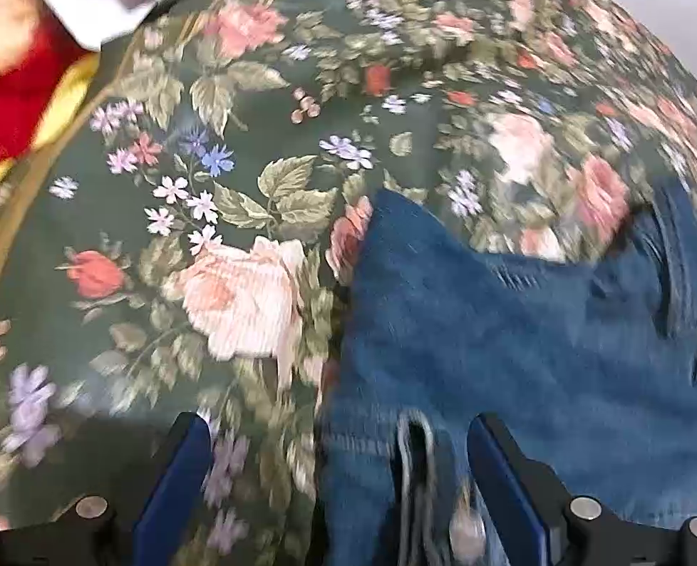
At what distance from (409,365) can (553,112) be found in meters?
0.232

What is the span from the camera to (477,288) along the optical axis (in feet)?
0.603

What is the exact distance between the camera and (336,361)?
0.570ft

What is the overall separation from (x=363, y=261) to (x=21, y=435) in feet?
0.440

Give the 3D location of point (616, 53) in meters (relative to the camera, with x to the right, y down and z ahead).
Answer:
(0.348, -0.303, 0.435)

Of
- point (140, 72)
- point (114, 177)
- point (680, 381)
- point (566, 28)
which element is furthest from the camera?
point (566, 28)

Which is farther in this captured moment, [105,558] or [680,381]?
[680,381]

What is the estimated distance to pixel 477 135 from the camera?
0.253 metres

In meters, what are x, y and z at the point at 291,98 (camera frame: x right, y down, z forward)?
(-0.029, -0.095, 0.208)

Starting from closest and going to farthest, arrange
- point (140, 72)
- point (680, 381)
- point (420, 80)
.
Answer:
1. point (140, 72)
2. point (680, 381)
3. point (420, 80)

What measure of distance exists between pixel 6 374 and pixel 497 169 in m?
0.265

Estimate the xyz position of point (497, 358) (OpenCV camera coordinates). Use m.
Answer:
(0.064, 0.032, 0.180)

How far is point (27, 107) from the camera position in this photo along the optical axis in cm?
21.6

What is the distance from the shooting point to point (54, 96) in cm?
23.4

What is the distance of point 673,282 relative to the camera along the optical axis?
0.681 ft

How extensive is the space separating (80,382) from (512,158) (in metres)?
0.255

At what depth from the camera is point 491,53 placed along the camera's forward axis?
0.303 m

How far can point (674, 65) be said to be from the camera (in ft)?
1.489

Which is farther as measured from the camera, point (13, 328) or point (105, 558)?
point (13, 328)

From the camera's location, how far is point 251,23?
0.211 meters

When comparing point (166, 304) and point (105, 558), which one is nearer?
point (105, 558)

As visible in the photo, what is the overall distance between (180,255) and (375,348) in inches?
3.11

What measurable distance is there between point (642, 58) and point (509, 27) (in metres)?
0.240
